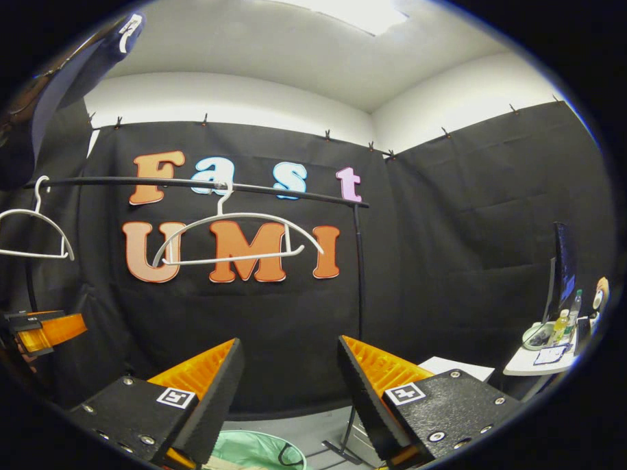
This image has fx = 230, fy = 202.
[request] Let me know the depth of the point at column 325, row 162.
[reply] 1.416 m.
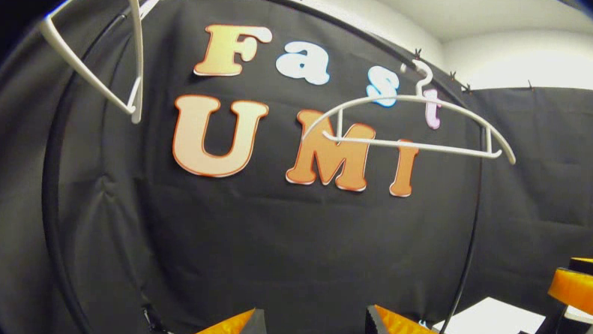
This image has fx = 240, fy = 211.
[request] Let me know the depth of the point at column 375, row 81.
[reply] 0.991 m.
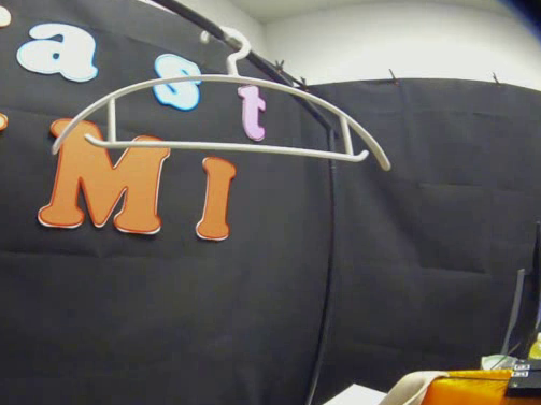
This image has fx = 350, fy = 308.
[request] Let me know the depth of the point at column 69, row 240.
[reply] 0.684 m.
